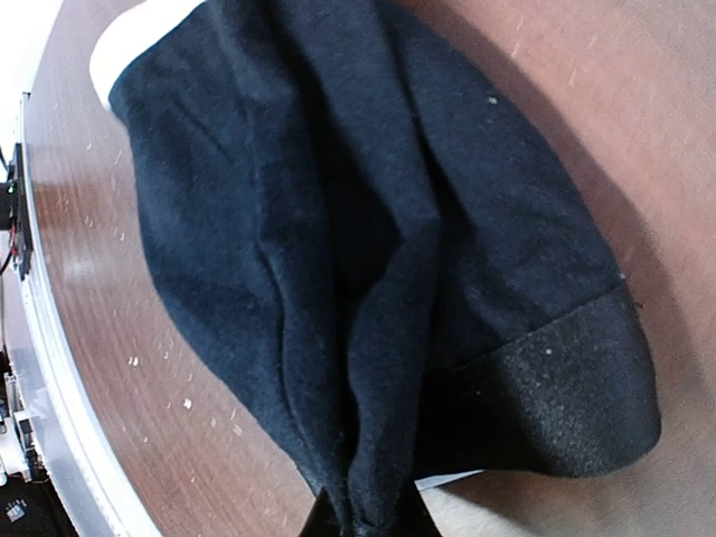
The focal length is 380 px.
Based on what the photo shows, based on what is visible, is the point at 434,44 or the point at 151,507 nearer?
the point at 434,44

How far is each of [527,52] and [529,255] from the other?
0.154 ft

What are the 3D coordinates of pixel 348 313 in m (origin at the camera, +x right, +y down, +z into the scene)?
(-0.004, 0.011, 0.090)

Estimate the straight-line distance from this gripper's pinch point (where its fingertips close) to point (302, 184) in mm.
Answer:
78

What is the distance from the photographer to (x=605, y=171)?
67 millimetres

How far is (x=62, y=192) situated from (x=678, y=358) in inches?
14.33

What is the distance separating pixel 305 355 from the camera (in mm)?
90

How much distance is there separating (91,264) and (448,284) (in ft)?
0.736

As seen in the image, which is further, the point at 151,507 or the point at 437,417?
the point at 151,507

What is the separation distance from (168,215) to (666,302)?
0.516 ft

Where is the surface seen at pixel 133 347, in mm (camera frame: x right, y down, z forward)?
(-122, 43, 172)

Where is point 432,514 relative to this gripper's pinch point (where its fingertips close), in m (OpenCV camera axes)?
(0.018, 0.017, 0.000)

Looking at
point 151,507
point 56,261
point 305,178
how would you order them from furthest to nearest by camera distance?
point 56,261
point 151,507
point 305,178

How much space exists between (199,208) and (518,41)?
0.111m

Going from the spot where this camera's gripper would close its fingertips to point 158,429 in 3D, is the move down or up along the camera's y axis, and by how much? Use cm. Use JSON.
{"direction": "down", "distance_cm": 3.2}

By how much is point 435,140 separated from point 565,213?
0.104 ft

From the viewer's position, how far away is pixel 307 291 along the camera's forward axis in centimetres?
9.3

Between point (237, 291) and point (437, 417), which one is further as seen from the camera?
point (237, 291)

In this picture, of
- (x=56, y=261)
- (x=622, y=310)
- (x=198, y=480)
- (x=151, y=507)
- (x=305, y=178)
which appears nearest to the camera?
(x=622, y=310)

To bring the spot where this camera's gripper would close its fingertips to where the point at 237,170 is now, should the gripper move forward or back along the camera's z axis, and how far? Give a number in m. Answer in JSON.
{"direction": "forward", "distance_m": 0.021}

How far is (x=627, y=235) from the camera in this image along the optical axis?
6.5 centimetres

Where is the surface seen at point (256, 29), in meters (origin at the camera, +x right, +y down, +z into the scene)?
(-0.033, -0.073, 0.098)

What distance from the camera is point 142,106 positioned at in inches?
5.55

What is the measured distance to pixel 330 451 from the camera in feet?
0.263

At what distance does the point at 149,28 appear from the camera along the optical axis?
143 mm

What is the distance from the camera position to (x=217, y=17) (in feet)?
0.357

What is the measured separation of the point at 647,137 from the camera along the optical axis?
61 mm
